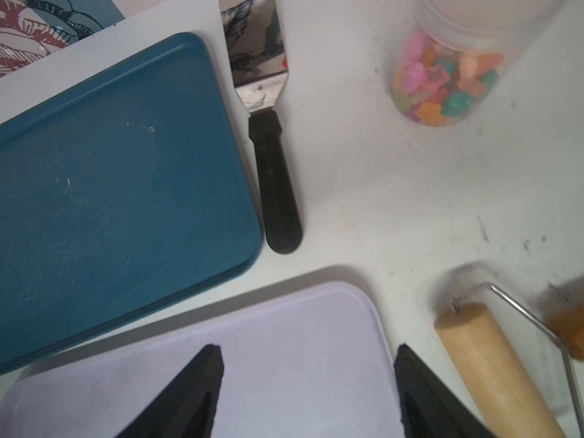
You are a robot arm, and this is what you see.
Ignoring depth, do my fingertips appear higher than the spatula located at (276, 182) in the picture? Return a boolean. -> False
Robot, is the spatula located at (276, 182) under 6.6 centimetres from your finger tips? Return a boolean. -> False
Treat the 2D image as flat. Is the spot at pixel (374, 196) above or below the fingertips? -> Above
